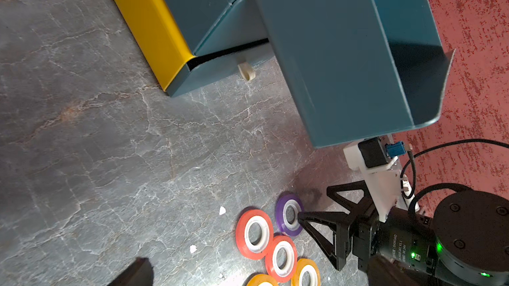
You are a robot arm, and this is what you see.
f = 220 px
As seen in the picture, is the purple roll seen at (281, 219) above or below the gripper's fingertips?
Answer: above
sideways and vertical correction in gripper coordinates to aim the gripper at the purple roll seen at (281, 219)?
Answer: right: 2.9 cm, down: 14.1 cm
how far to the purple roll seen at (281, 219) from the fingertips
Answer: 22.1 cm
